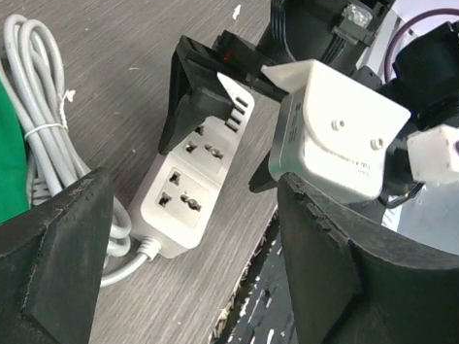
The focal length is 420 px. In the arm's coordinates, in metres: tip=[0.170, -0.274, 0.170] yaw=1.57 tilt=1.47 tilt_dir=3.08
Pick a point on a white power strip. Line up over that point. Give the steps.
White power strip: at (174, 202)
Where the gripper would land: (72, 274)
Offset right in the picture ≈ 0.053 m
Offset up in the picture ≈ 0.048 m
Picture right, in the arm's axes = (cos(yaw), sin(yaw)) = (cos(1.57), sin(1.57)) = (0.001, 1.000)
Picture up, in the arm's axes = (-sin(yaw), cos(yaw)) = (-1.000, 0.001)
Move = offset right * picture right + offset up * picture up = 0.053 * (0.001, 1.000) + 0.048 * (-1.000, 0.001) = (-0.048, 0.053) m
Target = tip + move = (0.170, -0.274) + (-0.048, 0.053) = (0.122, -0.221) m
Length of the move = sqrt((-0.048)^2 + 0.053^2) = 0.072 m
Lined up before moving (within 0.02 m)? 0.072 >= 0.02, so no
